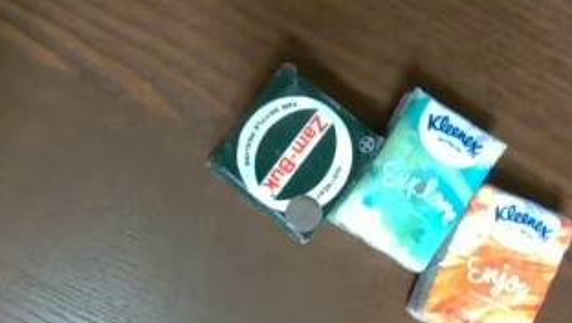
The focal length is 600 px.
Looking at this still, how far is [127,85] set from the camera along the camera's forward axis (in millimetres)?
306

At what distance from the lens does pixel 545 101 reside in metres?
0.334

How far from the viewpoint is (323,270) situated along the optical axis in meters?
0.315

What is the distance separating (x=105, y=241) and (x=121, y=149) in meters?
0.049

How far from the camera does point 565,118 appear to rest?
33.5cm

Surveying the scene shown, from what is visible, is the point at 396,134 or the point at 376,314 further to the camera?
the point at 376,314

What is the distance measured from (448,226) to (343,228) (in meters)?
0.048

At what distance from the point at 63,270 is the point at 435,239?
0.188 meters

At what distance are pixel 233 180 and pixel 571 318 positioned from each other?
0.195 m

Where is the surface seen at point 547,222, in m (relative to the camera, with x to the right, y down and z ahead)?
(0.122, 0.030, 0.301)

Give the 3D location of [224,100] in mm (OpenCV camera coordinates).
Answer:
(-33, -31, 313)

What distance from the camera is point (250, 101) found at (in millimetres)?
314

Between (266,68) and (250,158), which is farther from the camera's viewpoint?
(266,68)

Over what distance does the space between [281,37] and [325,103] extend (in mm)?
48

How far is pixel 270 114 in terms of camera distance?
0.951 feet

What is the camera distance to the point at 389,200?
0.290 m

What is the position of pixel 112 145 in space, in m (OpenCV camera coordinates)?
(-0.091, -0.008, 0.304)

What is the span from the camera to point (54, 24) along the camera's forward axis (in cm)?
30.3

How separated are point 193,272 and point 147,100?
0.093m

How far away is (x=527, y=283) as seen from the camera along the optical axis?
298mm

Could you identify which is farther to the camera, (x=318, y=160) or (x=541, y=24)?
(x=541, y=24)
